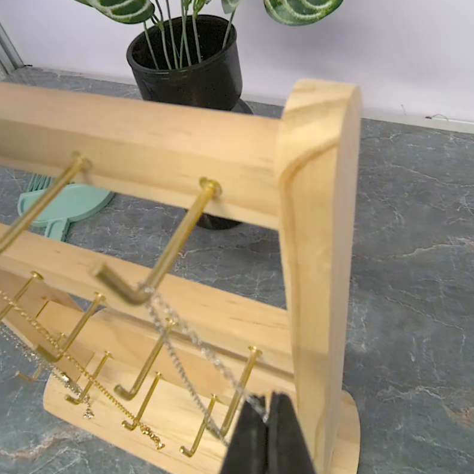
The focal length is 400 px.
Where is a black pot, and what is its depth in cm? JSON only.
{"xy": [204, 83], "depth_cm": 31.7}
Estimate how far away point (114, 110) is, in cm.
10.4
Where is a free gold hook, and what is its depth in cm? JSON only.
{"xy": [132, 425], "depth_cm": 29.8}
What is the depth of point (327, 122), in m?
0.074
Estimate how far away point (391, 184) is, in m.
0.446
